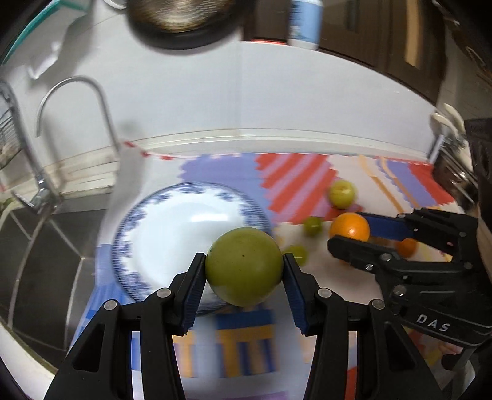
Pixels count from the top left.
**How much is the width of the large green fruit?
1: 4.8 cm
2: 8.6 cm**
1: 4.8 cm

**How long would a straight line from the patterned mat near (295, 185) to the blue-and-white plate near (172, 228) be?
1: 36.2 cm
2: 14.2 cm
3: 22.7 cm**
3: 22.7 cm

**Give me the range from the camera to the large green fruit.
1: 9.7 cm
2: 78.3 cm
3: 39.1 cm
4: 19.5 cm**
1: 9.7 cm

